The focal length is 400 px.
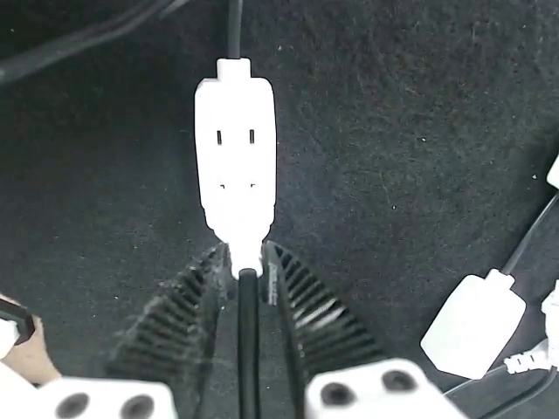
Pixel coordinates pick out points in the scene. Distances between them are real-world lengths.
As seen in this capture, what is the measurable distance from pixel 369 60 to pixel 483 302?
0.412ft

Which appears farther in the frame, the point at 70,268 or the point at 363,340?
the point at 70,268

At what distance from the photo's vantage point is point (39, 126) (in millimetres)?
156

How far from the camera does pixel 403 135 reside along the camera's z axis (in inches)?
6.60

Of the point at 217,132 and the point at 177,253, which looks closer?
the point at 217,132

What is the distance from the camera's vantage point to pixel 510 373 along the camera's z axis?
0.231 m

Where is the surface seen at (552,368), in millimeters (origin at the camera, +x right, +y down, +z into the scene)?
(169, 100, 240)

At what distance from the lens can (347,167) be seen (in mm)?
172

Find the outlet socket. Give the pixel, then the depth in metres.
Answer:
(237, 148), 0.133 metres

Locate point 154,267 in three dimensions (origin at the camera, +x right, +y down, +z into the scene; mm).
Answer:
(-56, 30, 186)

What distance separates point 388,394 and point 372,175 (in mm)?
112

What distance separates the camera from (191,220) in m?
0.177

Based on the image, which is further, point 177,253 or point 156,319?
point 177,253

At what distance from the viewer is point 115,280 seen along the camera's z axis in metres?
0.187

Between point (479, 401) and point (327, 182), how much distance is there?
0.598ft

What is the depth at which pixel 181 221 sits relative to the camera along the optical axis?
17.7 centimetres

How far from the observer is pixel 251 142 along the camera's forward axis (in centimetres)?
13.3

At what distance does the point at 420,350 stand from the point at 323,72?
0.161 metres
